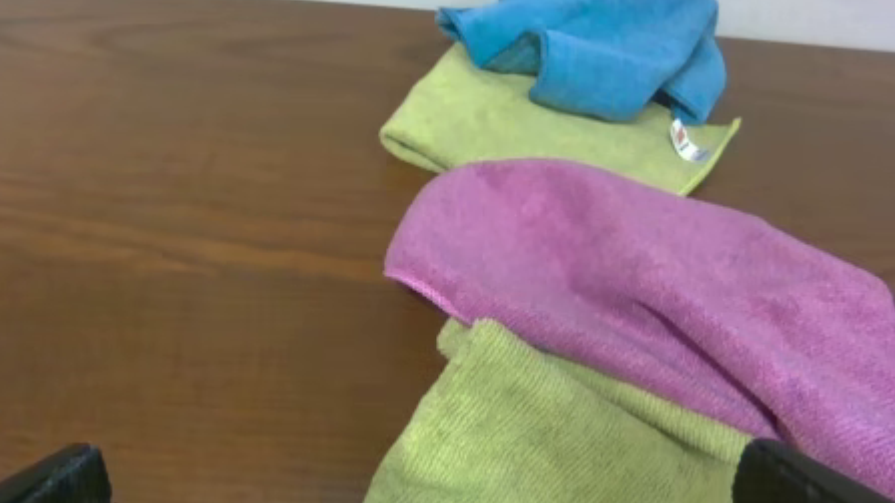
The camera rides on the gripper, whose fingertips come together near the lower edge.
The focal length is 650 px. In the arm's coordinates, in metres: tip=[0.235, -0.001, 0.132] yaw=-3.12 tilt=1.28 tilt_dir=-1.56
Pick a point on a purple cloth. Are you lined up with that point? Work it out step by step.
Purple cloth: at (643, 279)
Spot straight below the gripper: below the image
Error right in the image ≈ 0.098 m
Error up in the image ≈ 0.146 m
Image right, in the arm's axes = (cos(yaw), sin(yaw)) = (cos(-3.12), sin(-3.12)) = (-1.000, -0.022)
Image up, in the arm's axes = (-sin(yaw), cos(yaw)) = (0.022, -1.000)
Move = error right * image right + error up * image up = 0.098 * (-1.000, -0.022) + 0.146 * (0.022, -1.000) = (-0.095, -0.148) m
Goal = tip + move = (0.235, -0.001) + (-0.095, -0.148) = (0.140, -0.149) m
Distance to move = sqrt((-0.095)^2 + (-0.148)^2) = 0.176 m
Lined up (within 0.02 m)? 0.176 >= 0.02, so no
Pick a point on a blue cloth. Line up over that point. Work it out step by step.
Blue cloth: at (615, 47)
Spot straight below the gripper: below the image
Error right in the image ≈ 0.139 m
Error up in the image ≈ 0.382 m
Image right, in the arm's axes = (cos(yaw), sin(yaw)) = (cos(-3.12), sin(-3.12)) = (-1.000, -0.022)
Image up, in the arm's axes = (-sin(yaw), cos(yaw)) = (0.022, -1.000)
Move = error right * image right + error up * image up = 0.139 * (-1.000, -0.022) + 0.382 * (0.022, -1.000) = (-0.131, -0.385) m
Goal = tip + move = (0.235, -0.001) + (-0.131, -0.385) = (0.104, -0.386) m
Distance to move = sqrt((-0.131)^2 + (-0.385)^2) = 0.407 m
Already lined up (within 0.02 m)? 0.407 >= 0.02, so no
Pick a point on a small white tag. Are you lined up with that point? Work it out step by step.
Small white tag: at (695, 155)
Spot straight below the gripper: below the image
Error right in the image ≈ 0.190 m
Error up in the image ≈ 0.318 m
Image right, in the arm's axes = (cos(yaw), sin(yaw)) = (cos(-3.12), sin(-3.12)) = (-1.000, -0.022)
Image up, in the arm's axes = (-sin(yaw), cos(yaw)) = (0.022, -1.000)
Move = error right * image right + error up * image up = 0.190 * (-1.000, -0.022) + 0.318 * (0.022, -1.000) = (-0.183, -0.322) m
Goal = tip + move = (0.235, -0.001) + (-0.183, -0.322) = (0.052, -0.323) m
Distance to move = sqrt((-0.183)^2 + (-0.322)^2) = 0.370 m
Lined up (within 0.02 m)? 0.370 >= 0.02, so no
